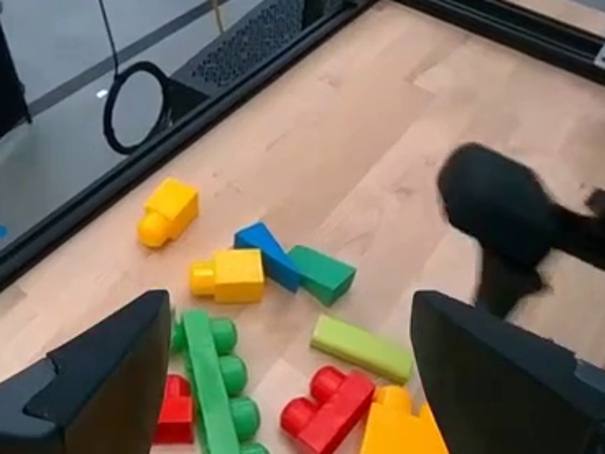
Q: Is the point at (456, 357) farther from the camera than the long green brick at (212, 407)?
A) No
B) Yes
A: A
Q: If I'm looking through this camera, how far away is the point at (73, 346)?
A) 48 mm
B) 77 mm
A: B
Q: Looking at this photo, what's the depth of the point at (145, 185)?
A) 489 mm
B) 231 mm
C) 1033 mm
A: A
Q: Can you see whether the point at (475, 390) or the point at (327, 147) is farther from the camera?
A) the point at (327, 147)
B) the point at (475, 390)
A: A
